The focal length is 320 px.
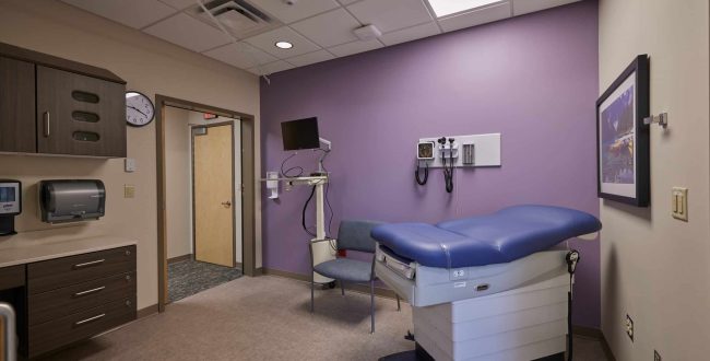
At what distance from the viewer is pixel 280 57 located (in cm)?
362

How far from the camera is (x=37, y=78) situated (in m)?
2.14

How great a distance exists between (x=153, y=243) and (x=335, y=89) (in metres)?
2.51

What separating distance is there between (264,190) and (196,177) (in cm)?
150

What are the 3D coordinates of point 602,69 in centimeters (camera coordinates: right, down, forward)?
(186, -83, 237)

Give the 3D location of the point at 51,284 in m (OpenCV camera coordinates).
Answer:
(-1.98, 0.68, 2.06)

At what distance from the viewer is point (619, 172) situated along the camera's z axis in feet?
6.06

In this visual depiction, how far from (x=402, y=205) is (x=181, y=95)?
2.59 meters

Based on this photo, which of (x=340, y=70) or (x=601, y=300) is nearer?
(x=601, y=300)

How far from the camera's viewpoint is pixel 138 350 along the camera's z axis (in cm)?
239

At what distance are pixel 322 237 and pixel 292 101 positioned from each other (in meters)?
1.78

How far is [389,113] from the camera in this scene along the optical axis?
3379 mm

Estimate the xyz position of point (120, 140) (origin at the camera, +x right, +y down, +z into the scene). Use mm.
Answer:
(-1938, -330, 2609)

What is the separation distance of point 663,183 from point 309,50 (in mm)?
3106

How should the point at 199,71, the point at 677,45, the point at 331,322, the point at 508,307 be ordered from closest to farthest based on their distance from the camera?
the point at 677,45
the point at 508,307
the point at 331,322
the point at 199,71

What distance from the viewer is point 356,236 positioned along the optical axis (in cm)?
327

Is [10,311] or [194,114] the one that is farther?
[194,114]

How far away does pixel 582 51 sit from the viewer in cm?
252

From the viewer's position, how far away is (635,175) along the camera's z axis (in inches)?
61.9

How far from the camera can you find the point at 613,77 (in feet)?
6.84

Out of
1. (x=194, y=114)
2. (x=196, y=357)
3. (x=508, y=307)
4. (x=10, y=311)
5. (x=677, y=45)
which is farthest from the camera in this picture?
(x=194, y=114)

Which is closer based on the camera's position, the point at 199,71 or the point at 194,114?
the point at 199,71

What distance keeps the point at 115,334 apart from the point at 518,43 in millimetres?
4236
